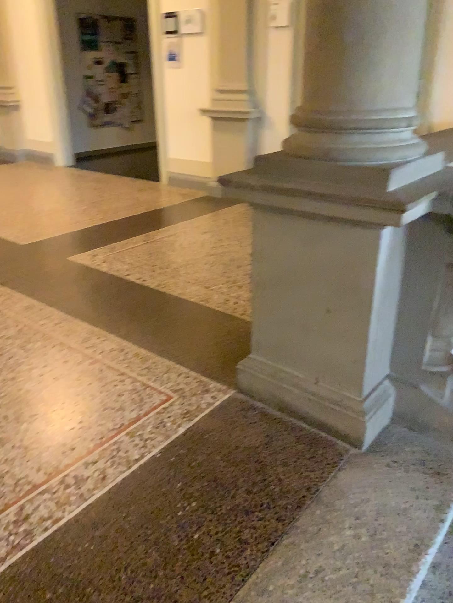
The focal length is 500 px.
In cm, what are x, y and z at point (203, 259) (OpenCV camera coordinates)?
(-16, -26, 362)

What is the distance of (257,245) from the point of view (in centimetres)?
179

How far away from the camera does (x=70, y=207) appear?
492 centimetres

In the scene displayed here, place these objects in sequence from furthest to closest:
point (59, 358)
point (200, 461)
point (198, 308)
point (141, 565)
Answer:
point (198, 308) > point (59, 358) > point (200, 461) > point (141, 565)

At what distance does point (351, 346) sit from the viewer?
5.58ft

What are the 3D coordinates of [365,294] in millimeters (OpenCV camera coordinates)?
(454, -2, 1618)

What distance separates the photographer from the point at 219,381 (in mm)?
2193

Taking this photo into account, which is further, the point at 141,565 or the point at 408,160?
the point at 408,160

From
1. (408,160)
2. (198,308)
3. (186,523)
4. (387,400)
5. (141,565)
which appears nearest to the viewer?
(141,565)

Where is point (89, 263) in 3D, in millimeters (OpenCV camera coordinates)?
(-954, -219, 3510)

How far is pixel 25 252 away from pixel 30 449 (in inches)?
90.4

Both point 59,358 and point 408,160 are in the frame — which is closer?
point 408,160

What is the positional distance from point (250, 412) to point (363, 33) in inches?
54.1

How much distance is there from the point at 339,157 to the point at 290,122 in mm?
211

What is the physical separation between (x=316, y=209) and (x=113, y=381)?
3.95ft

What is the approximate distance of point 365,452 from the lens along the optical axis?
179cm

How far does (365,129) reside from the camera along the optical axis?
1.55 meters

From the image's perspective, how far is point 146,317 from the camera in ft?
8.99

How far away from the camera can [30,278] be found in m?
3.30

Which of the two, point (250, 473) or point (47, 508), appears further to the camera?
point (250, 473)

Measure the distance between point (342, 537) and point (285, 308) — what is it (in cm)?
76

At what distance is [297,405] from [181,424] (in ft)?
1.47

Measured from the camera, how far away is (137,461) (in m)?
1.74
